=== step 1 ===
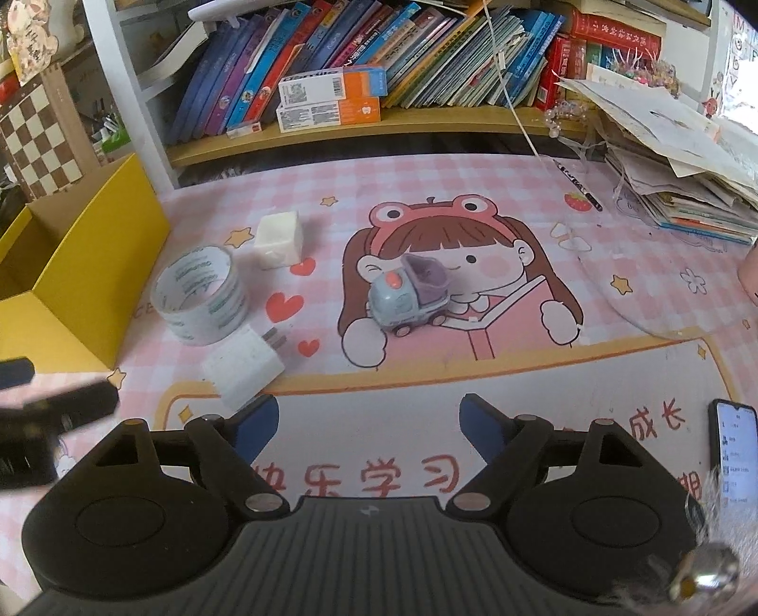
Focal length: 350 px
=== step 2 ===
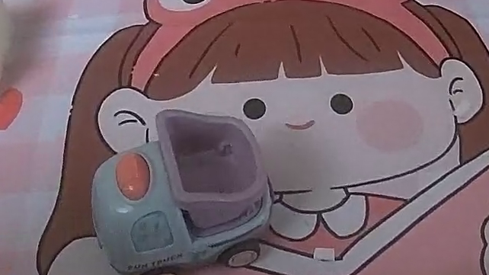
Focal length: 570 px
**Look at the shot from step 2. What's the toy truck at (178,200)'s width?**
5.6 cm

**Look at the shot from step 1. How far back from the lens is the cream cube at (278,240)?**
31.1 cm

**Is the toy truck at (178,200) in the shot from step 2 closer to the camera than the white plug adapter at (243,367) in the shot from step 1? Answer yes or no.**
Yes

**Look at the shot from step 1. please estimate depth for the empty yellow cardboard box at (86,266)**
23.9 cm

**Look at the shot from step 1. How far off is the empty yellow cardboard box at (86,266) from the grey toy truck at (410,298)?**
28.3 cm

